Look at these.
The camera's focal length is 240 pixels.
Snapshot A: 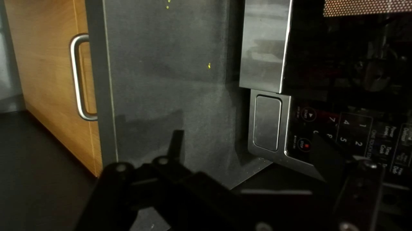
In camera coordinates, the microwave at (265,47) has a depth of 246 millimeters.
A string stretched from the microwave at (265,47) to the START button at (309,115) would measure 85 millimeters.
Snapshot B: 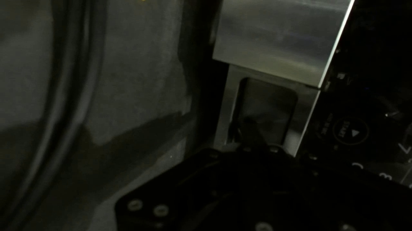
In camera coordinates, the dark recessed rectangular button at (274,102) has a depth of 130 millimeters.
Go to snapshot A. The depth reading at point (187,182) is 91 millimeters.
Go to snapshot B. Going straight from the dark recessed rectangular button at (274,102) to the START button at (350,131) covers 40 millimeters.
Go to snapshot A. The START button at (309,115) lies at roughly 253 millimeters from the camera.
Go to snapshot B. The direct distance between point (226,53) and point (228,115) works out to 42 millimeters.
